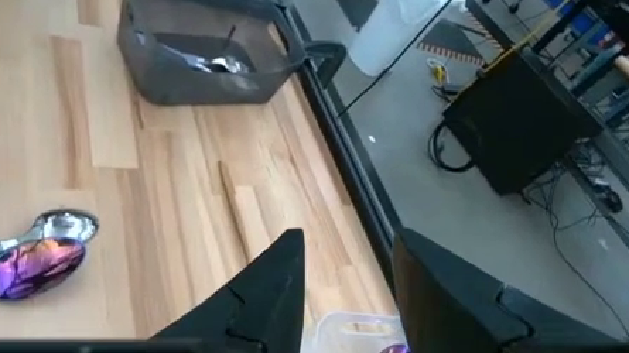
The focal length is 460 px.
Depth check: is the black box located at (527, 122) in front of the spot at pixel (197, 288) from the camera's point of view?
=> no
